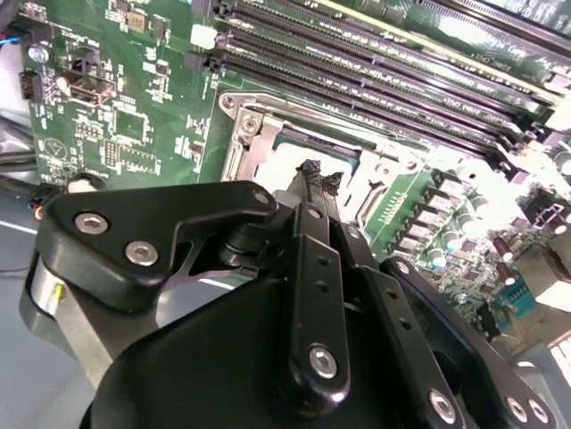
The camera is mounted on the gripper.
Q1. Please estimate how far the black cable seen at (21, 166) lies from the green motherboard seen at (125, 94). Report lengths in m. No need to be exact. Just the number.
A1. 0.10

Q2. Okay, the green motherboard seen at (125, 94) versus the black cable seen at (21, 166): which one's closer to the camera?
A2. green motherboard

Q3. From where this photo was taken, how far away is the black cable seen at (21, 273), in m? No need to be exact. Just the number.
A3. 0.19

